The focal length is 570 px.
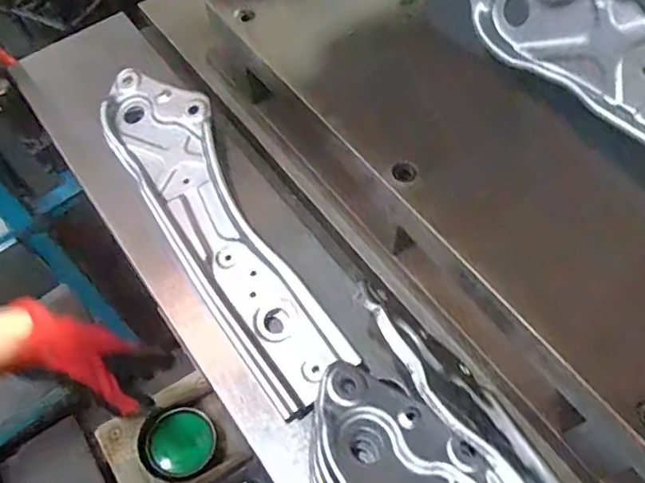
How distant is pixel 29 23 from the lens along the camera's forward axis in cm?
235.7

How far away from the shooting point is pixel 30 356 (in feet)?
1.456

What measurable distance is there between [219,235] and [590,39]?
367 millimetres

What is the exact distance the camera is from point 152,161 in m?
0.616

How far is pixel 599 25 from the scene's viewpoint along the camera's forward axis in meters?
0.411

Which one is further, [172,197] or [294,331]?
[172,197]

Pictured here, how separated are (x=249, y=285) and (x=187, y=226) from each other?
97mm

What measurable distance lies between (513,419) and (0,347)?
419 mm

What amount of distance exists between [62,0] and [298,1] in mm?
2242

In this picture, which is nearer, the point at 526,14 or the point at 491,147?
the point at 526,14

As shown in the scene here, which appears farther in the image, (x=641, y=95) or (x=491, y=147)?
(x=491, y=147)

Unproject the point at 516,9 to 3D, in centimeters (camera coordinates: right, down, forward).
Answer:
(15.9, -19.1, 46.4)

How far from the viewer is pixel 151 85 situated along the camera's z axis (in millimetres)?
654

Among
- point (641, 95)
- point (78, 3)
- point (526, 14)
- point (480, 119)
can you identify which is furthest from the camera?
point (78, 3)

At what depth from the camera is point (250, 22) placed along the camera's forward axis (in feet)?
1.875

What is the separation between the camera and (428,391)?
0.410 m

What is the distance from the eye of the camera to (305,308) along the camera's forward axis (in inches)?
20.68

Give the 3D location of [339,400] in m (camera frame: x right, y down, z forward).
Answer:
(0.013, 0.119, 0.424)

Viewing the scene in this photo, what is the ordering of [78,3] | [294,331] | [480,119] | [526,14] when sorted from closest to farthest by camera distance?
[526,14] < [294,331] < [480,119] < [78,3]

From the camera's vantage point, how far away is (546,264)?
24.52 inches

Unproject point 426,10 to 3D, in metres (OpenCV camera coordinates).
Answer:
(0.101, -0.225, 0.550)

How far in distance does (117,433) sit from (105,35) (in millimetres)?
508
